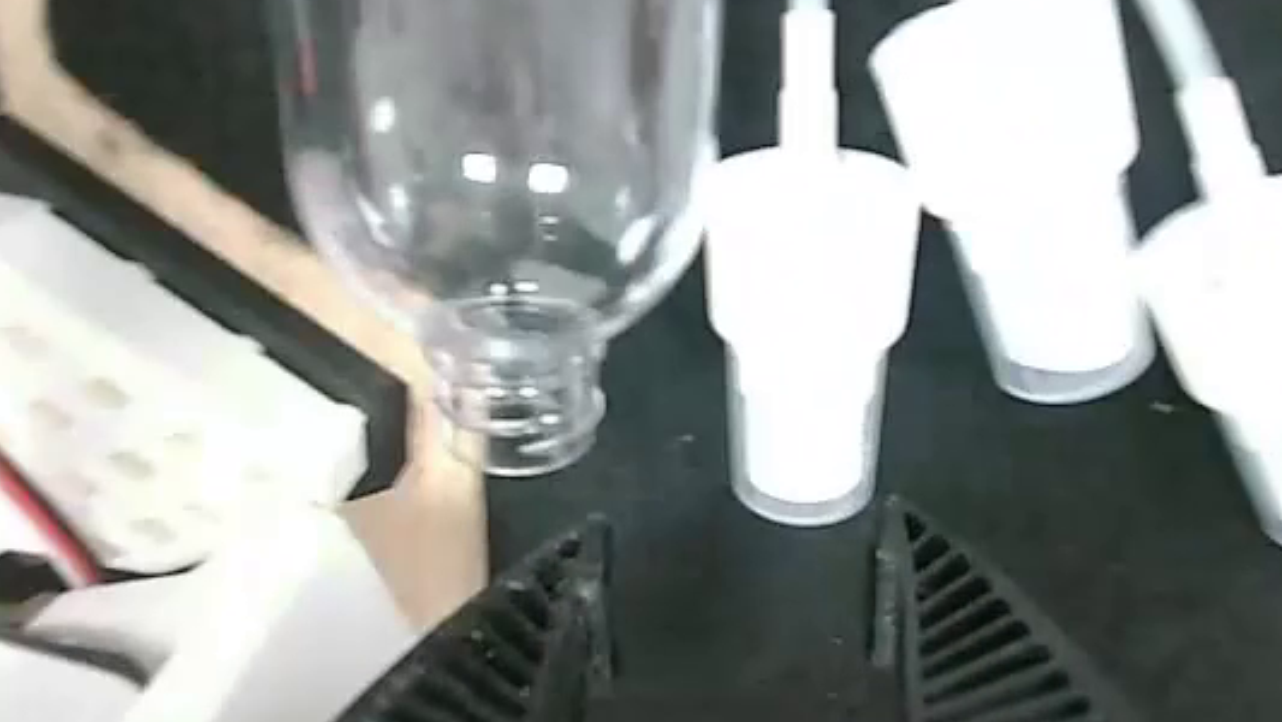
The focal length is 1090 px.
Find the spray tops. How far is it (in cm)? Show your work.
Location: (806, 328)
Endpoints: (712, 173), (917, 199)
Apparent size = sqrt((917 - 712)^2 + (199 - 173)^2) = 207 px
True size: about 2.4 cm
Depth = focal length * true size / apparent size = 1090 * 2.4 / 207 = 12.6 cm
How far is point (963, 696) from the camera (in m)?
0.099
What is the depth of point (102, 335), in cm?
13.8
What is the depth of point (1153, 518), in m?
0.148
